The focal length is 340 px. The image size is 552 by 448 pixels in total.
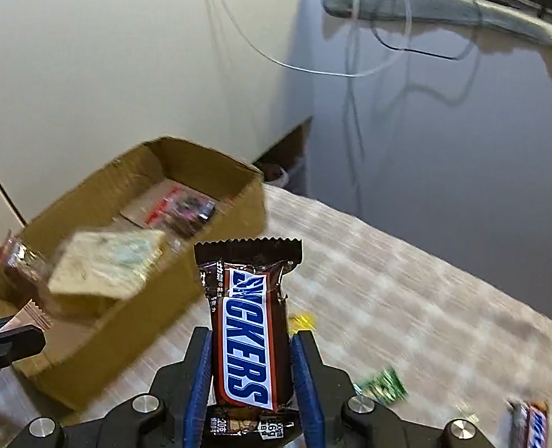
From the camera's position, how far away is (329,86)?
2.330 feet

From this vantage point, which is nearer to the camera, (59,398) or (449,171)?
(59,398)

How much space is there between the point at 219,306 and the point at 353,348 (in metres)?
0.163

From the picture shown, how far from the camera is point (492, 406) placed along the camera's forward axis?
0.630ft

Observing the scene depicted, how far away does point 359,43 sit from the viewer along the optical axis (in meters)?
0.599

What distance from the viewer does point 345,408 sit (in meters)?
0.075

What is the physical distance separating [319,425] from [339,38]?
0.697 m

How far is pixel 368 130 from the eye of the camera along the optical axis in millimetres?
720

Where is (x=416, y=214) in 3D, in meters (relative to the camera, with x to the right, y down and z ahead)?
(0.332, -0.027, 0.768)

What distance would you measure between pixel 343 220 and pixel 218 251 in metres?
0.225

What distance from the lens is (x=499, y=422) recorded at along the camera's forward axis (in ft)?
0.598

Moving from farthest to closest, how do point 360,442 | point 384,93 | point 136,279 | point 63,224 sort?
point 384,93 → point 63,224 → point 136,279 → point 360,442

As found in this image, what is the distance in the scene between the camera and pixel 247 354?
0.106 meters

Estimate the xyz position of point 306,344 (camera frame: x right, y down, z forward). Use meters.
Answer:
(0.010, 0.039, 0.107)

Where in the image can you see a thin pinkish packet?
(30, 317)

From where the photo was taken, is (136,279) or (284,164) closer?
(136,279)

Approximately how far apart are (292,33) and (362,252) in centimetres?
50.0

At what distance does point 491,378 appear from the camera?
0.683ft
